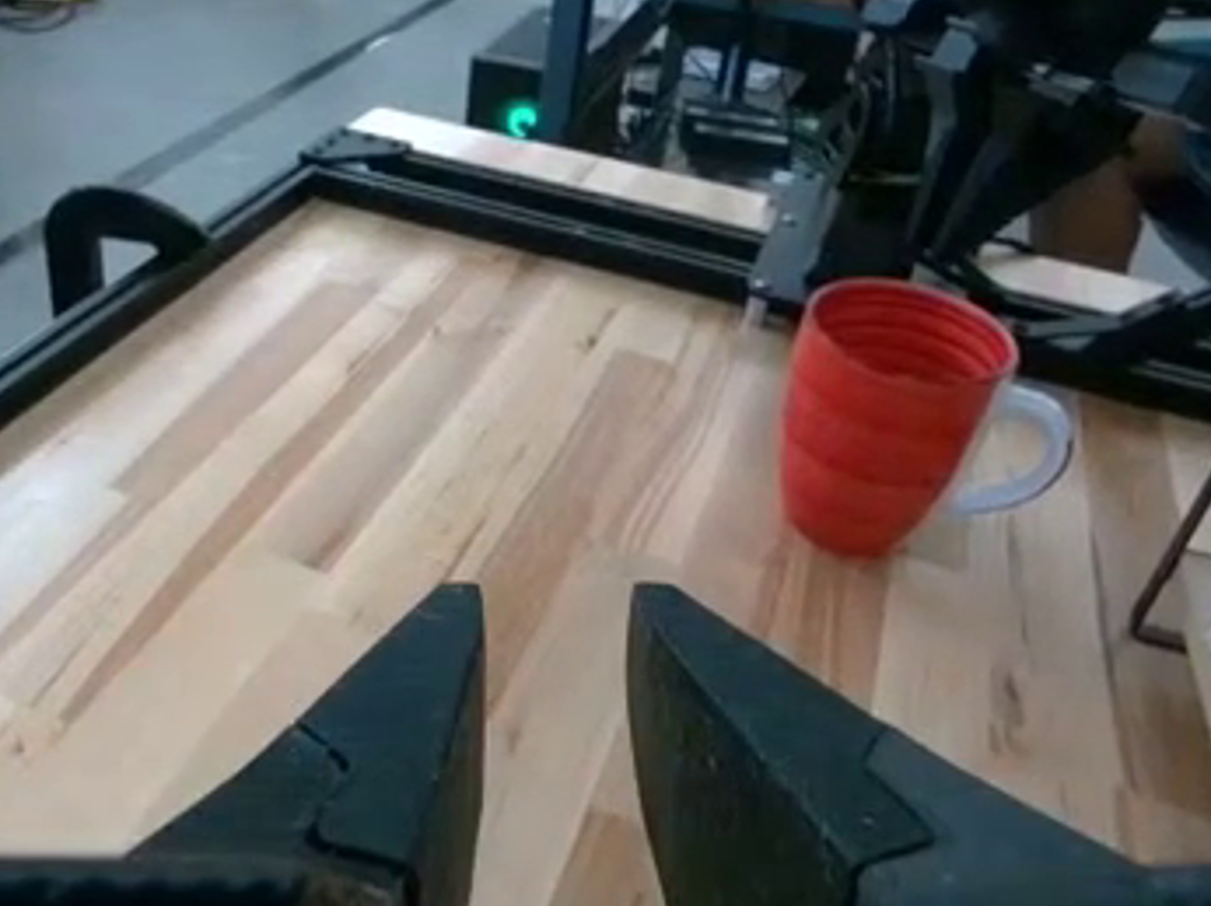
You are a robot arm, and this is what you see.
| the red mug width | 12 centimetres. |
